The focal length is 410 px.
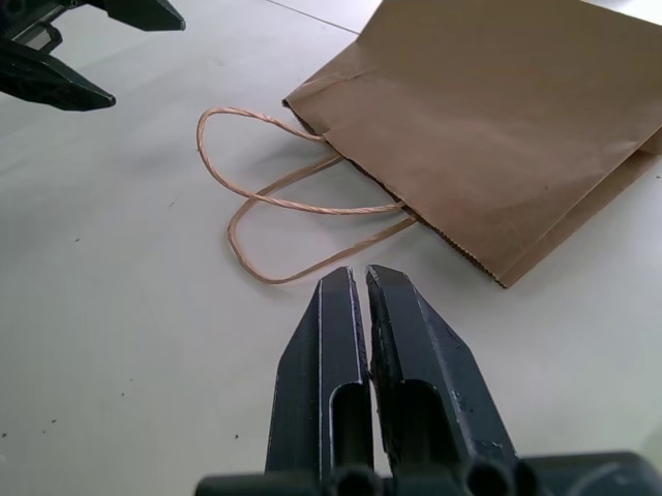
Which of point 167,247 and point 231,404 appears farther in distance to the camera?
point 167,247

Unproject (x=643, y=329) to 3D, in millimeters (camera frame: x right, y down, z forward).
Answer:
(143, 36, 183)

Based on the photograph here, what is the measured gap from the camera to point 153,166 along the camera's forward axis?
0.287m

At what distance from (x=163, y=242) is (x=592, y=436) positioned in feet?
0.758

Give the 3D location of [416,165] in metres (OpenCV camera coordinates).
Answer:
(0.050, -0.046, 0.228)

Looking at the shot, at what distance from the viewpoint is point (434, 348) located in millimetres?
68

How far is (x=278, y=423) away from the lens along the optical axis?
0.200 ft

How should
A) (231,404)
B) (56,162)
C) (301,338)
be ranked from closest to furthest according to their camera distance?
(301,338) < (231,404) < (56,162)

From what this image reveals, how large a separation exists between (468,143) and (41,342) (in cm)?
25.1

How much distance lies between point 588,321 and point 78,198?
1.025 ft

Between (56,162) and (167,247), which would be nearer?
(167,247)

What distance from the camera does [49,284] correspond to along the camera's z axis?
0.235m

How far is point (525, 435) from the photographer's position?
0.162 m

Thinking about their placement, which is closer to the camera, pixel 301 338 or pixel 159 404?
pixel 301 338

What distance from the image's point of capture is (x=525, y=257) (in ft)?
0.646

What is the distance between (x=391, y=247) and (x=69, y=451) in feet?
0.582

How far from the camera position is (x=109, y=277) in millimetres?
233

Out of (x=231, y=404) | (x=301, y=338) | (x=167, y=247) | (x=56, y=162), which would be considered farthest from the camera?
(x=56, y=162)

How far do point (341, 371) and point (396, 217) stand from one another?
17.7 centimetres

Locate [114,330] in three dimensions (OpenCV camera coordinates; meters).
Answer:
(-0.110, 0.043, 0.212)

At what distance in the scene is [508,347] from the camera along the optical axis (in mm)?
182

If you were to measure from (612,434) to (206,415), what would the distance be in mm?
167

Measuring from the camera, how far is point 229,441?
17.1cm
